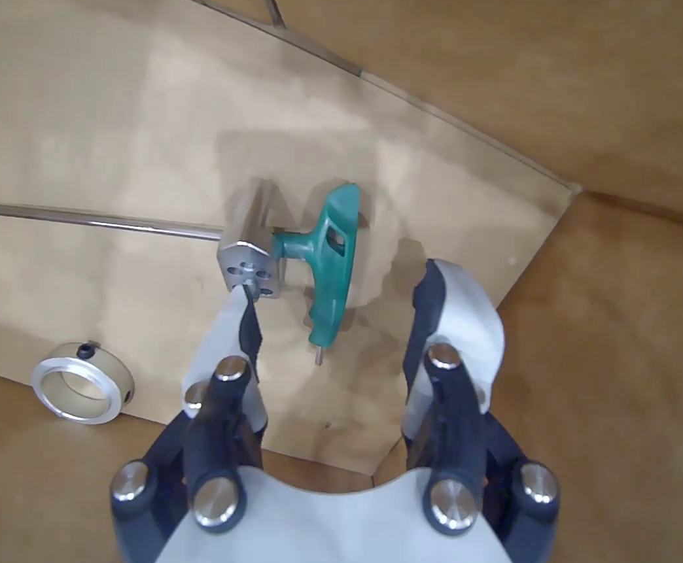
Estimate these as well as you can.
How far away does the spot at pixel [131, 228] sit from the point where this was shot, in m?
Its depth is about 0.139 meters.

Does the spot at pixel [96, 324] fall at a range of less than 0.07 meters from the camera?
No.

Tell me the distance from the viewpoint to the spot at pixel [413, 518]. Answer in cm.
The spot at pixel [413, 518] sits about 5.6 centimeters away.

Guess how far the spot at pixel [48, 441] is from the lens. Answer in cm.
The depth is 15.5 centimeters.

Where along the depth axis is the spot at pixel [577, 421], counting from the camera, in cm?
The camera is 10.6 centimeters from the spot at pixel [577, 421].

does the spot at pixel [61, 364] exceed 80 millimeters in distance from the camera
Yes.

